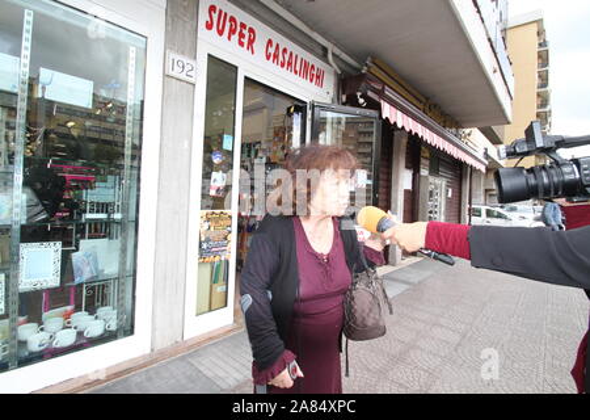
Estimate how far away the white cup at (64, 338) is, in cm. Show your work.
Edge pixels: (53, 338), (76, 338)
Actual span: about 17.5 cm
Span in the image = 76 - 53 = 23 px
Focal length: about 280 px
Distance = focal length * actual span / span in the image = 280 * 17.5 / 23 = 213.0 cm
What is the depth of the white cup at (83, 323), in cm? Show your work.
Edge pixels: (72, 321), (94, 320)
Actual span: about 16.8 cm
Span in the image = sqrt((94 - 72)^2 + (321 - 320)^2) = 22 px
Distance = focal length * actual span / span in the image = 280 * 16.8 / 22 = 213.8 cm
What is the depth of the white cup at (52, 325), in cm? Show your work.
Edge pixels: (42, 325), (64, 325)
Actual span: about 16.2 cm
Span in the image = 64 - 42 = 22 px
Distance = focal length * actual span / span in the image = 280 * 16.2 / 22 = 206.2 cm
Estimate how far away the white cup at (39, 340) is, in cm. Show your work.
Edge pixels: (26, 341), (51, 341)
Actual span: about 17.7 cm
Span in the image = 51 - 26 = 25 px
Distance = focal length * actual span / span in the image = 280 * 17.7 / 25 = 198.2 cm
